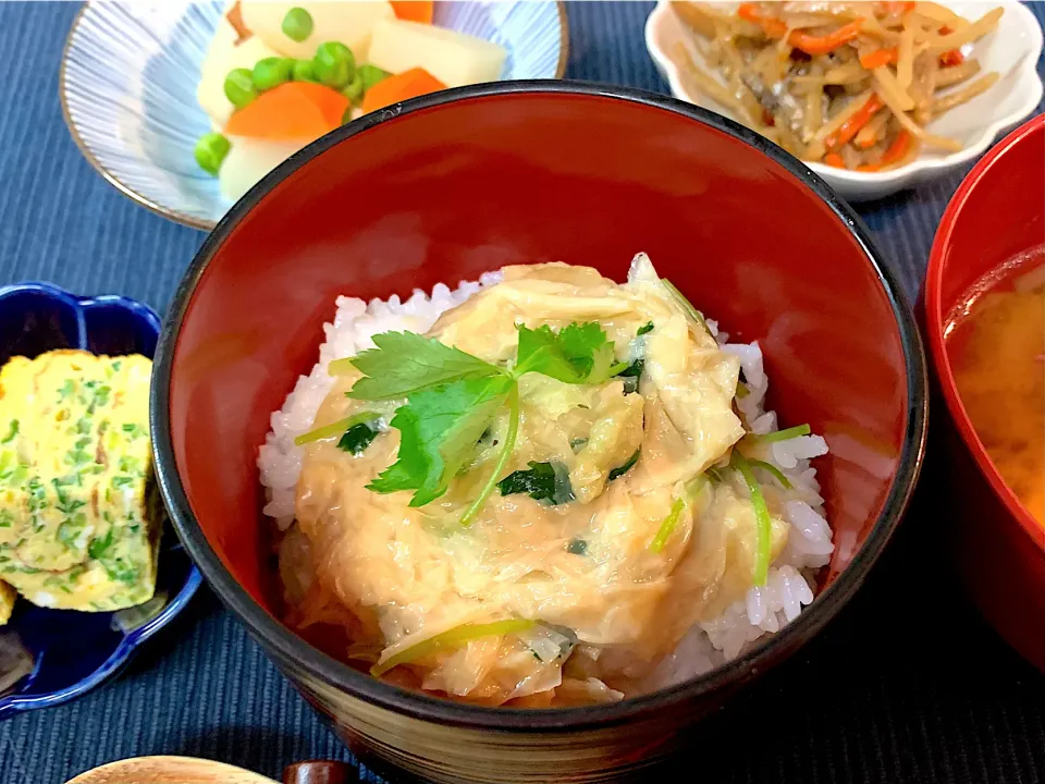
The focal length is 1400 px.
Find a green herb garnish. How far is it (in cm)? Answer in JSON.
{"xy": [465, 400], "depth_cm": 23.8}
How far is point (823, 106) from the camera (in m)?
0.360
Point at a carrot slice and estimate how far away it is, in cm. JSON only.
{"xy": [290, 112], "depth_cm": 35.3}
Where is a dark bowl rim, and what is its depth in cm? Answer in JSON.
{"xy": [542, 717], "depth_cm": 19.3}
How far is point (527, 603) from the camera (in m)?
0.232
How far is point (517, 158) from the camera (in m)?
0.267
